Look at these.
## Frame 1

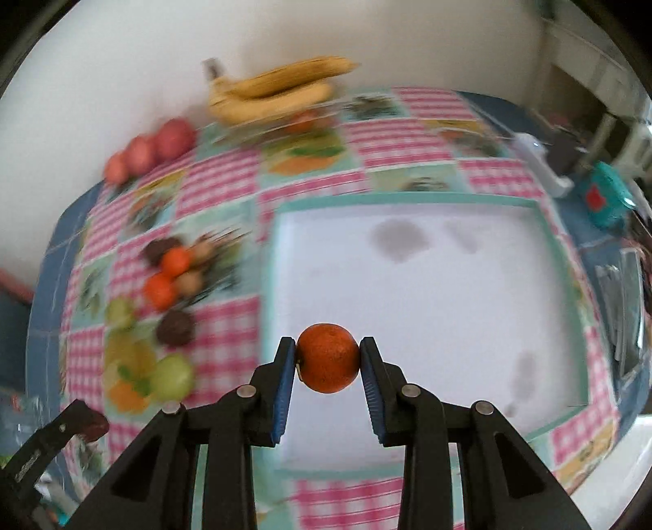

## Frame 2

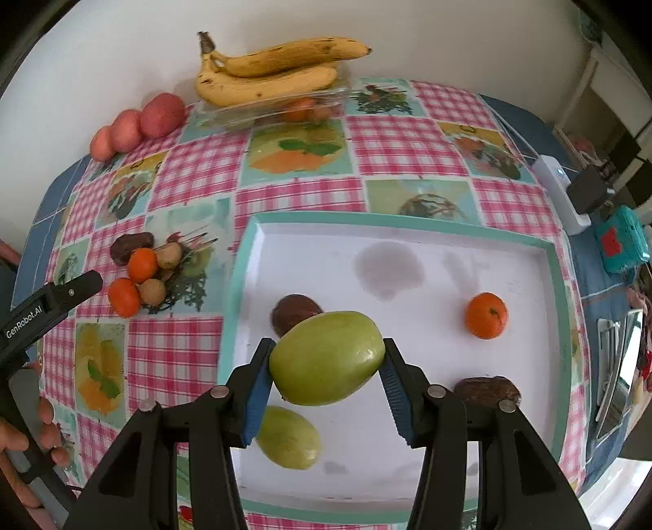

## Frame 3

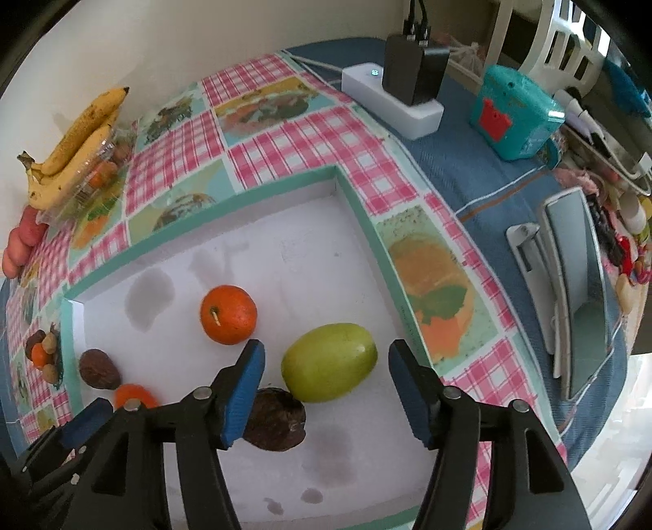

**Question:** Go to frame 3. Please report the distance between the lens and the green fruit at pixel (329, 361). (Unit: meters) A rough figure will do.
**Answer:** 0.12

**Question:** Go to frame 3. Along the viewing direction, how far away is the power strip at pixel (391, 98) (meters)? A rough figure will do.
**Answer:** 0.18

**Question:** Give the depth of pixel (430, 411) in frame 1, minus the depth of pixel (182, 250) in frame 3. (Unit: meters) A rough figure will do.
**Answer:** -0.11

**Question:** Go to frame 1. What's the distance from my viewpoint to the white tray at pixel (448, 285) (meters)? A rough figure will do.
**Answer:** 0.21

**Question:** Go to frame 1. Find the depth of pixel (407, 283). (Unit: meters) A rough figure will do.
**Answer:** 0.21

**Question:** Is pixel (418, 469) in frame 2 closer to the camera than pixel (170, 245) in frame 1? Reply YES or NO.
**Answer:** YES

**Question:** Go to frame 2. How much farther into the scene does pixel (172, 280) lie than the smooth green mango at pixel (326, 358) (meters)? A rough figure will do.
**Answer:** 0.12

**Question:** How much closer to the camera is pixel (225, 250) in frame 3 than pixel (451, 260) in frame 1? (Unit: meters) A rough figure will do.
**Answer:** 0.04

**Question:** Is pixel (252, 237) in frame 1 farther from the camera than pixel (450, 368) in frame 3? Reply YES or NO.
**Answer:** YES

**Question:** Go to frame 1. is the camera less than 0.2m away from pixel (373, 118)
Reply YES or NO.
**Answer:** NO

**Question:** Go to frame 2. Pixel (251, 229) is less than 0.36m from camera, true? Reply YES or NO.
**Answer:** YES

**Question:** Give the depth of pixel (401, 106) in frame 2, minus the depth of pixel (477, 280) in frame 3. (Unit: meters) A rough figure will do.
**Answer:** 0.12

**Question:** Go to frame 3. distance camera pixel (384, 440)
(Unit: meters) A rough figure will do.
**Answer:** 0.13

